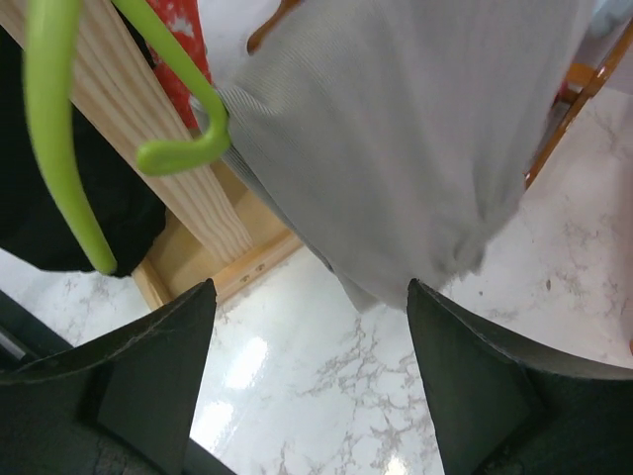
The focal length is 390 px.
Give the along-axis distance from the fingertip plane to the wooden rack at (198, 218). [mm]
162mm

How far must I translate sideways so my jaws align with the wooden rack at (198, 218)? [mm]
103mm left

